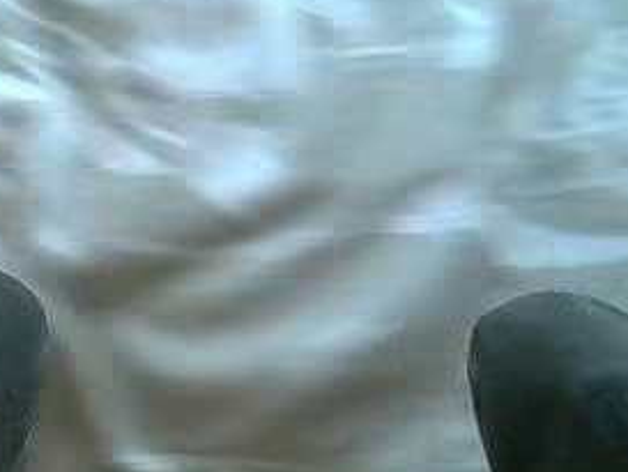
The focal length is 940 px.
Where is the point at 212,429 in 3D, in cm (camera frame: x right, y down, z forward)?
(-2.9, 5.4, 25.5)

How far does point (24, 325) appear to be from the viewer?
8.9cm

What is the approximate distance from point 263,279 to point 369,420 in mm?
51

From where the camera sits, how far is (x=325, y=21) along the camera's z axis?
27.2 centimetres

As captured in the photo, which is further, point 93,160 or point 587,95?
point 587,95

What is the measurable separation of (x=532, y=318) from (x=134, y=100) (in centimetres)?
18.2

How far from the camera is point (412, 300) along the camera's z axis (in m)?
0.265

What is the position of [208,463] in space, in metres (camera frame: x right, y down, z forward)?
(-0.030, 0.064, 0.257)

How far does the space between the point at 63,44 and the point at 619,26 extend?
0.540 feet

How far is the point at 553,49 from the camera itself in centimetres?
28.5

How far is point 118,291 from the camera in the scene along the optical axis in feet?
0.806

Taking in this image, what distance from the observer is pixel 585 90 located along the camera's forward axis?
0.935 ft

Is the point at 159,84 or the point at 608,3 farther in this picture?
the point at 608,3

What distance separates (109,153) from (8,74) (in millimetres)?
36

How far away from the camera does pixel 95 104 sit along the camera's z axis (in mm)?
253

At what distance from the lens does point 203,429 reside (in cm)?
25.5

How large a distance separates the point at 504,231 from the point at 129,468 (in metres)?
0.126

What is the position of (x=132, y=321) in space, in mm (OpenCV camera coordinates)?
(-50, 23, 246)

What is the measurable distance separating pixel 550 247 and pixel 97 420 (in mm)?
138

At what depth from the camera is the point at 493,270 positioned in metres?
0.271
